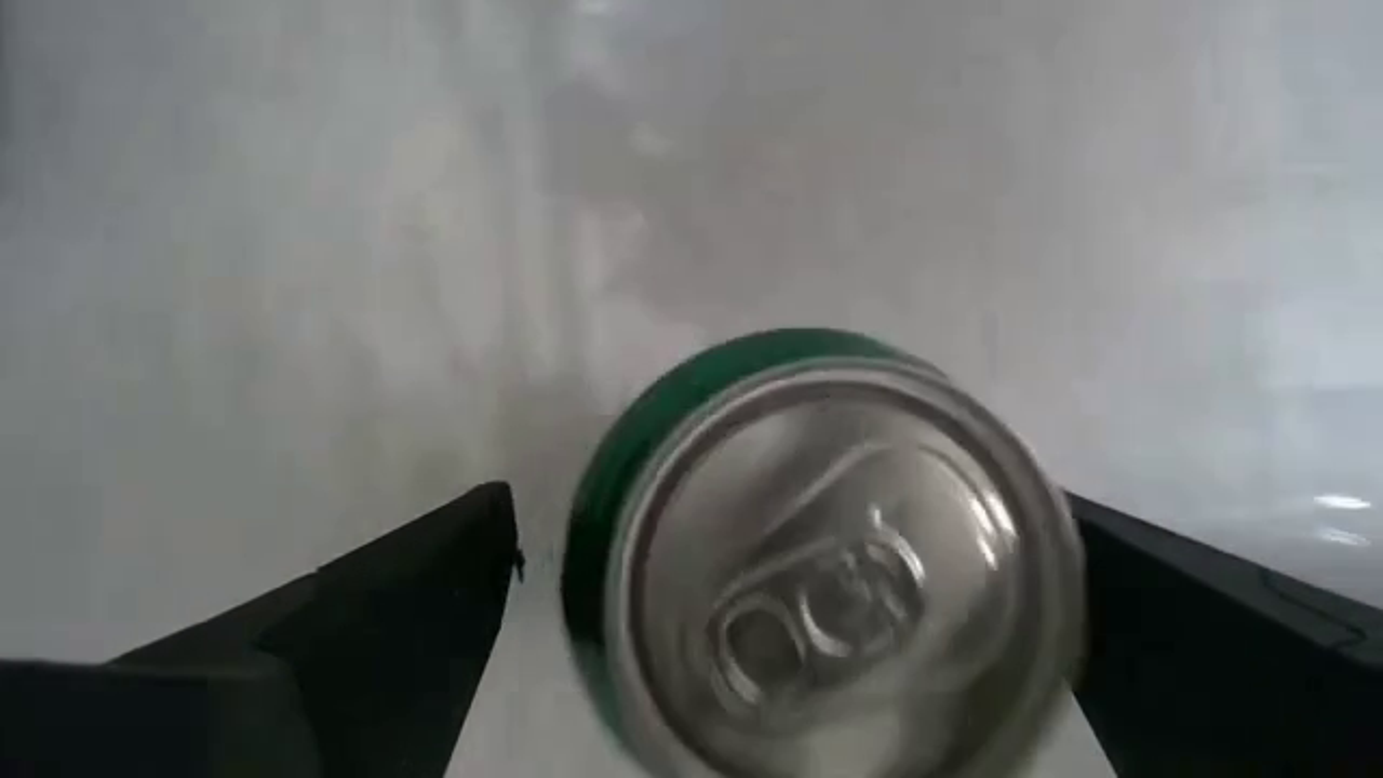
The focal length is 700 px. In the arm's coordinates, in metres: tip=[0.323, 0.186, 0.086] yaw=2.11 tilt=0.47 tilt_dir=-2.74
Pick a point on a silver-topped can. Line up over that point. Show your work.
Silver-topped can: at (824, 591)
Spot straight below the gripper: (771, 509)
Offset right in the picture: about 0.002 m
Offset up in the picture: about -0.008 m
Picture right, in the arm's axes = (cos(yaw), sin(yaw)) = (cos(2.11), sin(2.11)) = (-0.513, 0.858)
Picture up, in the arm's axes = (-sin(yaw), cos(yaw)) = (-0.858, -0.513)
Move = offset right * picture right + offset up * picture up = 0.002 * (-0.513, 0.858) + (-0.008) * (-0.858, -0.513) = (0.006, 0.006) m
Target = tip + move = (0.323, 0.186) + (0.006, 0.006) = (0.329, 0.192) m
Length of the move = sqrt(0.006^2 + 0.006^2) = 0.008 m
Already lined up (within 0.02 m)? 0.008 < 0.02, so yes
